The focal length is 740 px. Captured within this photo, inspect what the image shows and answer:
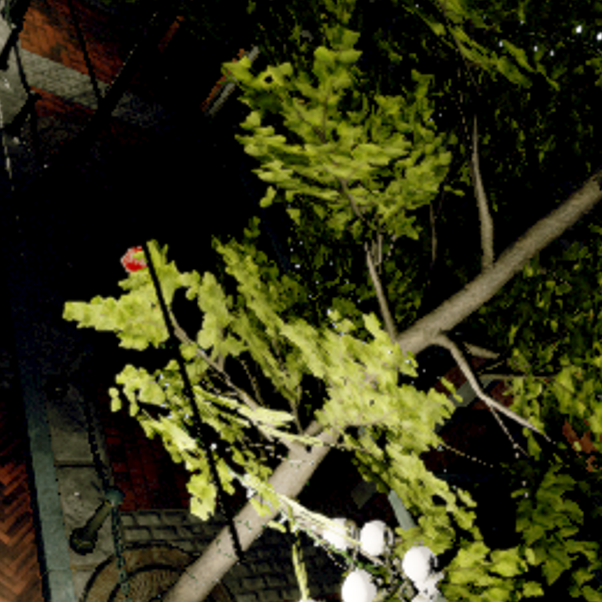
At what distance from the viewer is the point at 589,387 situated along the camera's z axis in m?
4.09

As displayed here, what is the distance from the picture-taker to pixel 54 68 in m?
15.3

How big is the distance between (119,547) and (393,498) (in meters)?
2.77

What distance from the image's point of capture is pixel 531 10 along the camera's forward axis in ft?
10.9

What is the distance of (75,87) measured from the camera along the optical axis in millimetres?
15279

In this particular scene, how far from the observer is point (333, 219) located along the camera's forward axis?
5370 mm

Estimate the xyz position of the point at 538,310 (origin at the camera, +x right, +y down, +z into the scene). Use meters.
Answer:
(1.53, 0.05, 4.55)

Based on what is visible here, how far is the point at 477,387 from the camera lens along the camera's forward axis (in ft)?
16.6

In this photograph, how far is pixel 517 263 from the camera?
5.57 meters

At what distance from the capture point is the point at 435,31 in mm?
3694

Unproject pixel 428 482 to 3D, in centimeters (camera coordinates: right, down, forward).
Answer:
(98, 131, 546)

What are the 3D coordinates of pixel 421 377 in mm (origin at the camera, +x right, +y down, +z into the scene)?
(1965, 1150, 11430)

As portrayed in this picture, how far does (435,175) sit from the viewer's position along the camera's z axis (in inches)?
215
